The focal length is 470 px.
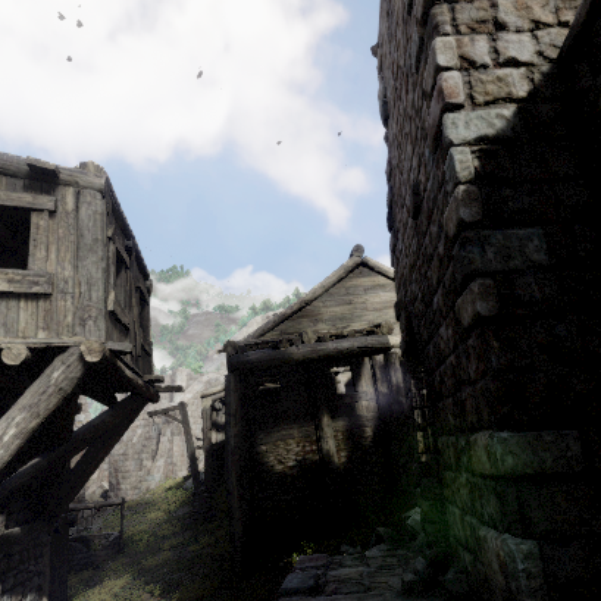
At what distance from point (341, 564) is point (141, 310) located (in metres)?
6.94

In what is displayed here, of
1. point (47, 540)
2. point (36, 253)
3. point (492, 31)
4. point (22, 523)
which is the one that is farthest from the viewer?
point (47, 540)

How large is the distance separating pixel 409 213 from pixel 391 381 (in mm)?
6805

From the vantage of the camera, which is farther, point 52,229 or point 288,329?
point 288,329

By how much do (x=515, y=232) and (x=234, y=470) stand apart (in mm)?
9971

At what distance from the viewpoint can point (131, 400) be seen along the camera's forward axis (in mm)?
10488

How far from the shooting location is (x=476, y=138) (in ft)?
13.8

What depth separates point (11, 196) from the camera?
733 centimetres

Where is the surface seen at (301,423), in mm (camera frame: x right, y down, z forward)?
(97, 3882, 14445)

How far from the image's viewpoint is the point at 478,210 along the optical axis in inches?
156

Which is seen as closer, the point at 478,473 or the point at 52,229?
the point at 478,473

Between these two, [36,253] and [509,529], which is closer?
[509,529]

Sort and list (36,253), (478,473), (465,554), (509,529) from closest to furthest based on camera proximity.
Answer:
(509,529) < (478,473) < (465,554) < (36,253)

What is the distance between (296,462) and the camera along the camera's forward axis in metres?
14.1

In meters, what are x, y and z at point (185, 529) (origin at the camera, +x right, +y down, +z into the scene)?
(-4.27, 8.75, 17.80)

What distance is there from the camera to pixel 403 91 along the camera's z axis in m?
6.92

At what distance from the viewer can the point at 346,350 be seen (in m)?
13.1

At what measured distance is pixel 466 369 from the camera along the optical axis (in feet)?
14.2

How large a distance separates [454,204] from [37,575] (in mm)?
10691

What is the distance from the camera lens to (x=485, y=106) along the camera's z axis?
4333 millimetres

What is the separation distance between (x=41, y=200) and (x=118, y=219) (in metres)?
1.58

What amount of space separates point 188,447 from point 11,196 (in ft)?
46.4

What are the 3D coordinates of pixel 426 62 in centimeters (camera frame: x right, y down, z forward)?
(139, -256, 514)
